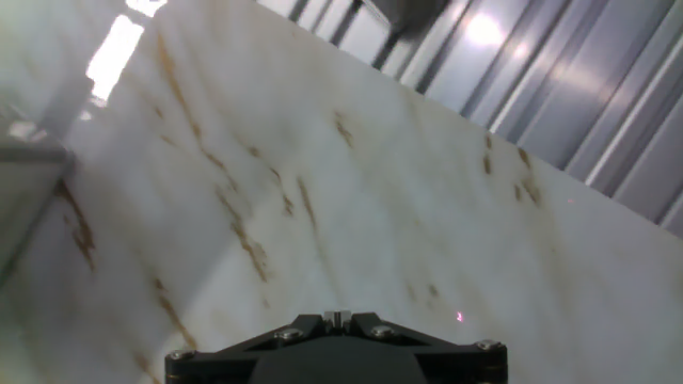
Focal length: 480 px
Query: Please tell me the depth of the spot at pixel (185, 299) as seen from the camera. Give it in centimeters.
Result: Its depth is about 41.4 centimeters.
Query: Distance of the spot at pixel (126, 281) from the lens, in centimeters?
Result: 42.2 centimeters or so.
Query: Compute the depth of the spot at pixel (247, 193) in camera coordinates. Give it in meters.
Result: 0.402 meters.
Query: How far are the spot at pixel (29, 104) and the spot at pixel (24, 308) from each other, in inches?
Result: Approximately 7.3 inches.
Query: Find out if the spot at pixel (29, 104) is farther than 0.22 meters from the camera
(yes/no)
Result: Yes
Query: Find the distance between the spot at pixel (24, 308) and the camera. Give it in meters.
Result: It's 0.438 meters away.
